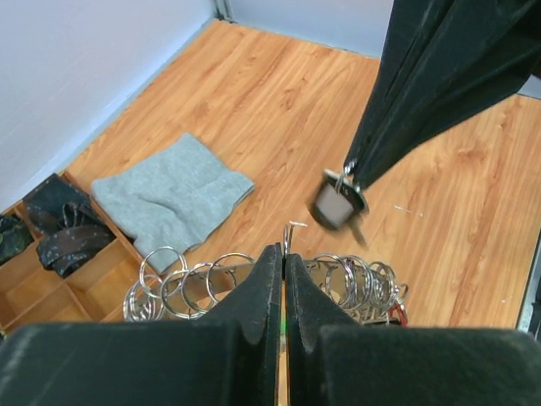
Q: Width of the grey cloth greater than 11 centimetres?
[A] Yes
[B] No
A: [A] Yes
Q: i need the depth for the grey cloth
[A] 56.3 centimetres
[B] 37.6 centimetres
A: [A] 56.3 centimetres
